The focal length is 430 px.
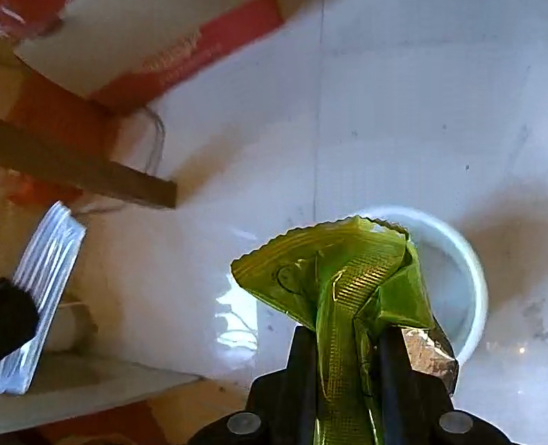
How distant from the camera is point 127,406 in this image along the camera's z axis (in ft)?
2.100

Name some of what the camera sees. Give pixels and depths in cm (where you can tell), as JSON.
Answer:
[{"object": "white round bin", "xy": [465, 278]}, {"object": "crumpled green foil wrapper", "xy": [347, 285], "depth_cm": 11.2}]

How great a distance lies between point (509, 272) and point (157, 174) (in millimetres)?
594

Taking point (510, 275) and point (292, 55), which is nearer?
point (510, 275)

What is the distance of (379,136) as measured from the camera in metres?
0.586

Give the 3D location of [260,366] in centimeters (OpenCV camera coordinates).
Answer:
(-2.3, 21.0, 60.5)

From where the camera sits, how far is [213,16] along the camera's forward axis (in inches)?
24.51

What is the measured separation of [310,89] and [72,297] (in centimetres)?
60.6

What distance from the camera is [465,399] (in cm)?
47.4

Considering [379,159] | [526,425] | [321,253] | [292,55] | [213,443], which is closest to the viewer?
[213,443]

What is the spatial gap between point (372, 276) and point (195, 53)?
68.2 cm

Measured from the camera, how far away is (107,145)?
81.7 centimetres

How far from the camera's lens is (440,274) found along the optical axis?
0.500 meters

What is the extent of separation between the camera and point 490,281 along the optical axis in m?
0.489

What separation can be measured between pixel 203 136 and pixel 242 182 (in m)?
0.122

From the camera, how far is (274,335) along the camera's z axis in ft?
1.980

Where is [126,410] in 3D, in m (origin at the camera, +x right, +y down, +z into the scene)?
(-0.253, 0.303, 0.631)

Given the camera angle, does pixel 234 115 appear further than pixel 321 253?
Yes
